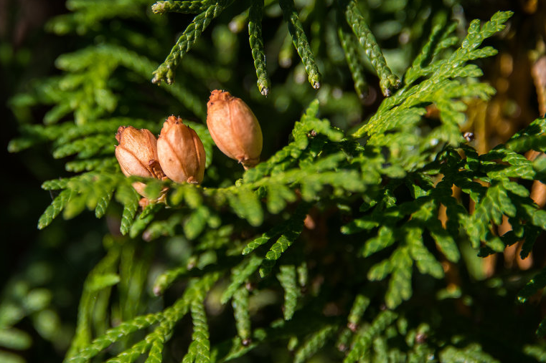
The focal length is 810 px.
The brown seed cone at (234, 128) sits 10.4 cm from the camera.
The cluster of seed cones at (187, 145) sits 10.3 cm from the camera.
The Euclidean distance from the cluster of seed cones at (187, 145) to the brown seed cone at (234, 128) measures 0.6 cm.
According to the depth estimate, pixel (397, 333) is 12.4 cm from the camera.
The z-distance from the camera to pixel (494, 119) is 13.4 cm.
